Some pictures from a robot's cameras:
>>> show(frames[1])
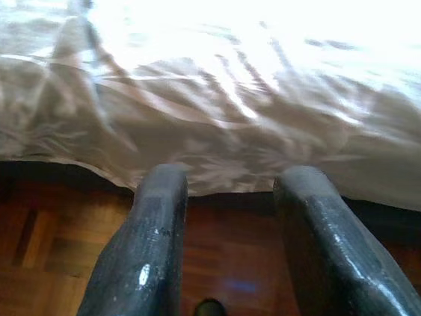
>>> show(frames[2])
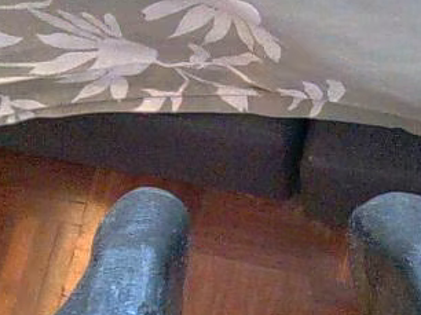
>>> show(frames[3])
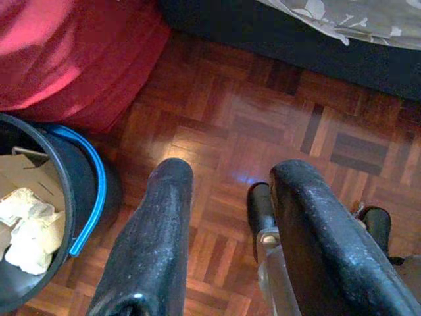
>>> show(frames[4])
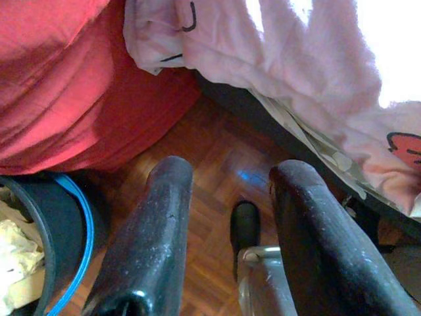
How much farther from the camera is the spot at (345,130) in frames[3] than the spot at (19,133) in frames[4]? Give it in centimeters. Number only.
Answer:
36.8
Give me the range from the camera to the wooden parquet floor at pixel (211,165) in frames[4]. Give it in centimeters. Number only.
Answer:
65.3
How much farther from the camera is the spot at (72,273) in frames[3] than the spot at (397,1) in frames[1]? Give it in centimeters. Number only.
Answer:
35.3
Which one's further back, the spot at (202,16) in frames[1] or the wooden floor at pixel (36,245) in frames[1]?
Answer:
wooden floor at pixel (36,245) in frames[1]
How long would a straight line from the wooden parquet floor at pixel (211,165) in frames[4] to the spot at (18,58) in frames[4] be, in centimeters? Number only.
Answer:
47.8
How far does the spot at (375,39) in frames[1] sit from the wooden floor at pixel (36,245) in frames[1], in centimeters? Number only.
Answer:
79.4
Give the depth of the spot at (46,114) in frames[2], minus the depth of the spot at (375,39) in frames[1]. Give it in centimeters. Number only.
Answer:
6.1
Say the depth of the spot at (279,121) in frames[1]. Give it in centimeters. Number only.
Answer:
31.6
